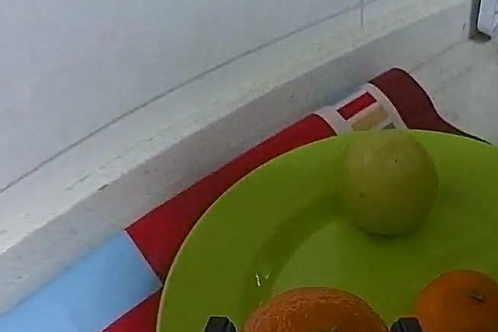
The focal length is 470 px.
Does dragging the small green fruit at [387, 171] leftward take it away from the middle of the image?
No.

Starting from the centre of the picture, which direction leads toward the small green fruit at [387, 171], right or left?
Right.

